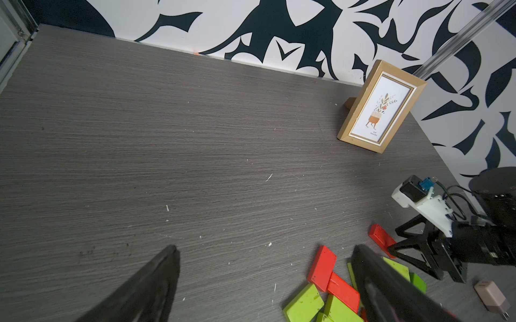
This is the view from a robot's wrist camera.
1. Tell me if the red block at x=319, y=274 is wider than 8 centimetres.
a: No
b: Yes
a
